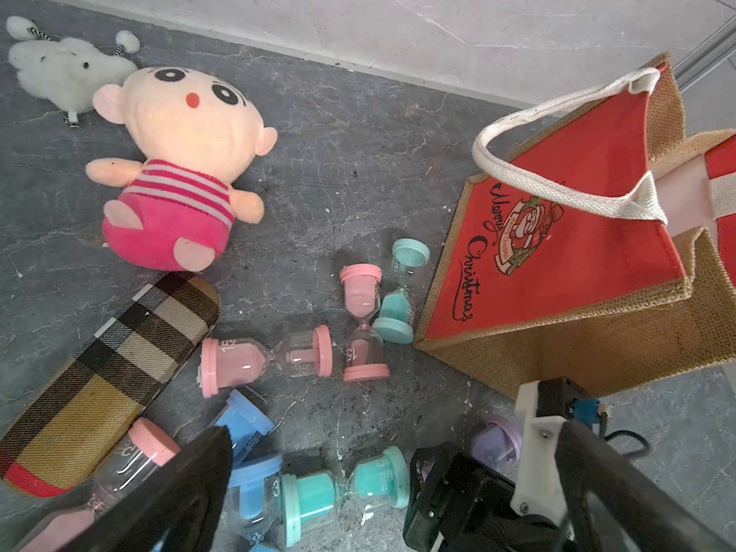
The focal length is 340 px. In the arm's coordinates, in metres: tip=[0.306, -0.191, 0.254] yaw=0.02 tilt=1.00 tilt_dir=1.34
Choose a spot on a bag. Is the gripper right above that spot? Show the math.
Bag: at (591, 292)
Where the gripper would land: (295, 446)
Gap right in the picture ≈ 0.162 m
Gap up in the picture ≈ 0.087 m
Picture right, in the arm's axes = (cos(yaw), sin(yaw)) = (cos(0.02), sin(0.02)) = (1.000, 0.020)
Picture up, in the arm's axes = (-sin(yaw), cos(yaw)) = (-0.020, 1.000)
Move = gap right × picture right + gap up × picture up = 0.162 × (1.000, 0.020) + 0.087 × (-0.020, 1.000) = (0.160, 0.090) m
Target = tip + move = (0.306, -0.191) + (0.160, 0.090) = (0.466, -0.101) m
Distance to move = √(0.160² + 0.090²) = 0.184 m
Lined up (within 0.02 m)? 0.184 ≥ 0.02, so no
